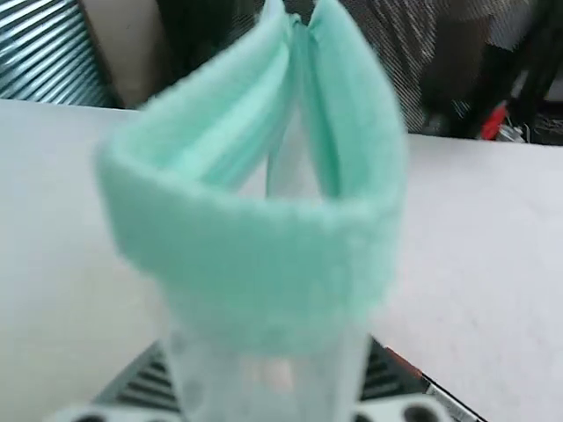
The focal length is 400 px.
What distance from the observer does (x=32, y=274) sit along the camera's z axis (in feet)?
0.944

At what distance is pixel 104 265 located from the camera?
300mm

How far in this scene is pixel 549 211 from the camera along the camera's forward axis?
1.295ft

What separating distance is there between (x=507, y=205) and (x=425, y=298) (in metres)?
0.165

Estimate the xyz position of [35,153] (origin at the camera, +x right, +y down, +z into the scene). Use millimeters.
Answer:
(-247, -59, 399)

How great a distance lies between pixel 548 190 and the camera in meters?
0.421

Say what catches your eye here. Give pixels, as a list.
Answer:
- pouch [255, 229]

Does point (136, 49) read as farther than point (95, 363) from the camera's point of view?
Yes

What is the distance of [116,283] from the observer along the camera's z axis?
288 mm

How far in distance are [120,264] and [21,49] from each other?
723 mm

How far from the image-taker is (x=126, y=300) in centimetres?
27.8

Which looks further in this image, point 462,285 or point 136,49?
point 136,49

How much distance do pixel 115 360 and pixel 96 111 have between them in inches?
13.01

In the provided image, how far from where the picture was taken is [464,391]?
249 mm

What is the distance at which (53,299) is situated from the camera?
274 millimetres

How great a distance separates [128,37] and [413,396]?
1148 millimetres

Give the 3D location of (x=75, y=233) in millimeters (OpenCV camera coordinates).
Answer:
(-167, 17, 322)
